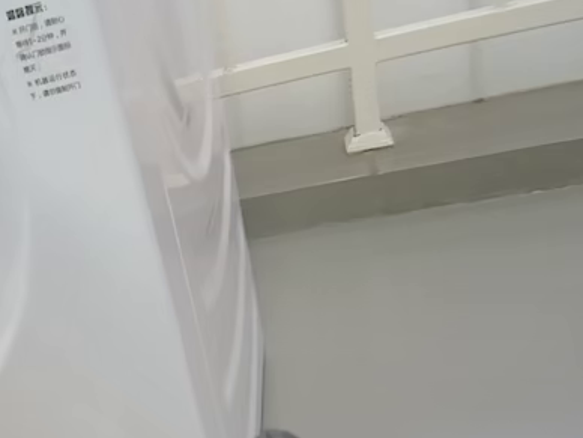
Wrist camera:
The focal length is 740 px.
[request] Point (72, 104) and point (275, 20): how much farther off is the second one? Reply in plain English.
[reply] Something like 76.3 centimetres.
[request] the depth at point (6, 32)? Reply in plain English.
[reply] Around 35.3 centimetres.
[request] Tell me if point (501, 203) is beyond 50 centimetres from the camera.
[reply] Yes.
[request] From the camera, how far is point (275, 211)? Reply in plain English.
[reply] Estimated at 111.6 centimetres.
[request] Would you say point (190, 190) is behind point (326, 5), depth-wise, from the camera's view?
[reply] No.
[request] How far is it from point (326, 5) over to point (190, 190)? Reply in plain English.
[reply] 67.5 centimetres or so.
